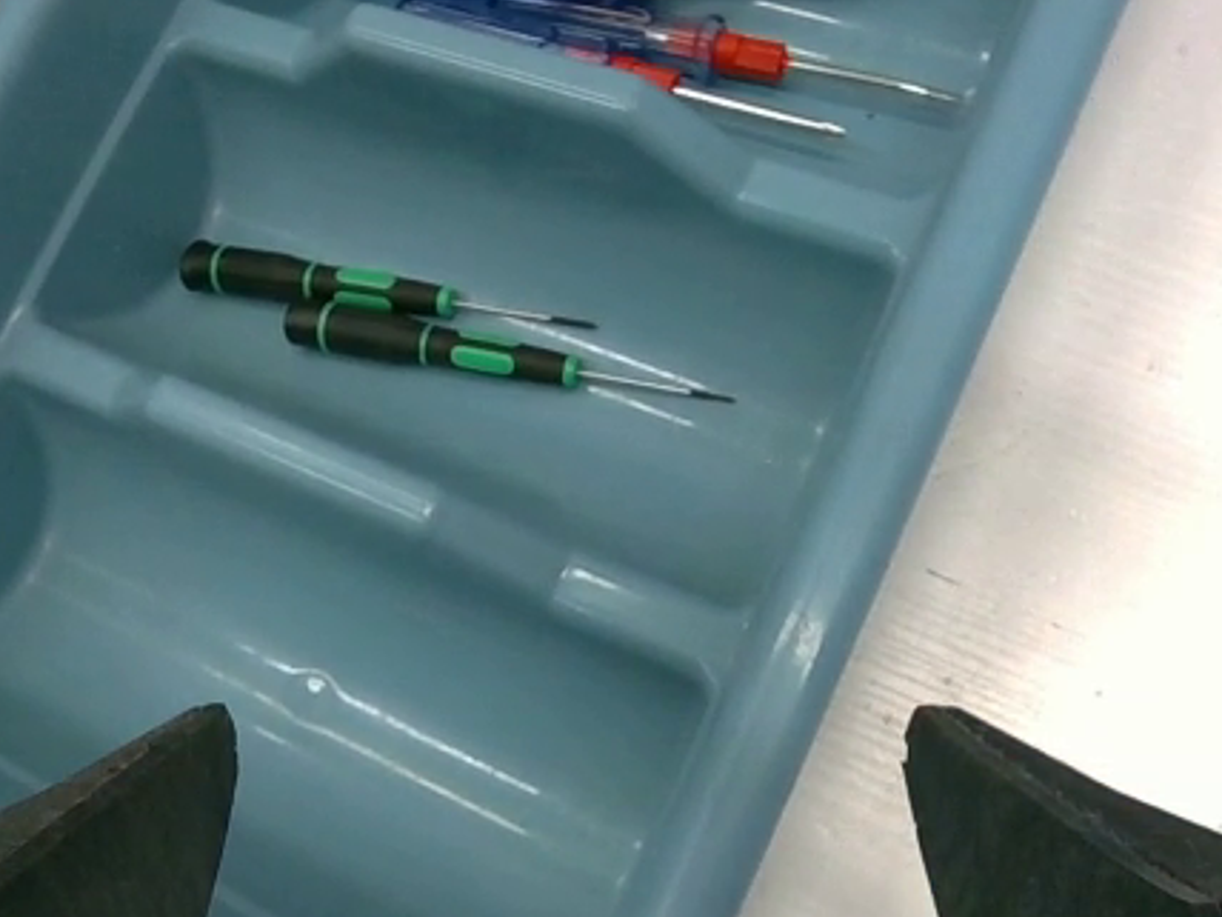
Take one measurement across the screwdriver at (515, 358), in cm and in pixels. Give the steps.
Real size ≈ 14.4 cm
Edge pixels: (285, 320), (727, 394)
Apparent size = √((727 − 285)² + (394 − 320)²) = 448 px
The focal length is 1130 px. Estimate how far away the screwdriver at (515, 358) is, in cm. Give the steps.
Distance from the camera = focal length × real size / apparent size = 1130 × 14.4 / 448 = 36.3 cm
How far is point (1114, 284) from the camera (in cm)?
32.7
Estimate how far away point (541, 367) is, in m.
0.343
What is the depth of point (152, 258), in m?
0.379
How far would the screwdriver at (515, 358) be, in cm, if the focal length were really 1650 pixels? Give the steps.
Distance from the camera = focal length × real size / apparent size = 1650 × 14.4 / 448 = 53.0 cm
